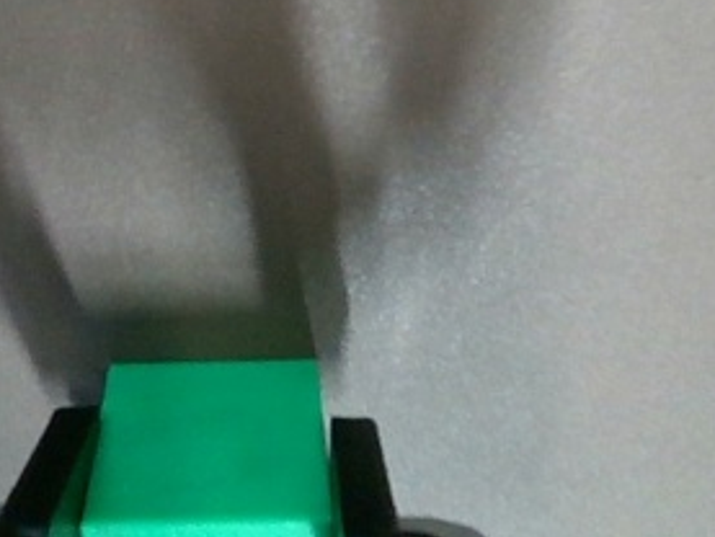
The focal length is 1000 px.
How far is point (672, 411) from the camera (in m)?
0.161
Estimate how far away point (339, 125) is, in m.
0.135
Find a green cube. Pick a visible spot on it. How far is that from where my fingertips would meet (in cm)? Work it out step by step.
Where the fingertips would meet: at (213, 513), depth ≈ 16.4 cm
Green cube: at (207, 509), depth ≈ 13.4 cm
Ahead = object depth - fingertip depth = 13.4 - 16.4 = -3.0 cm
Right of the fingertips ≈ 0.1 cm
Down from the fingertips ≈ -1.2 cm
Total distance = √(ahead² + right² + down²) = √((-3.0)² + 0.1² + (-1.2)²) = 3.2 cm
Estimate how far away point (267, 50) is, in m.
0.129
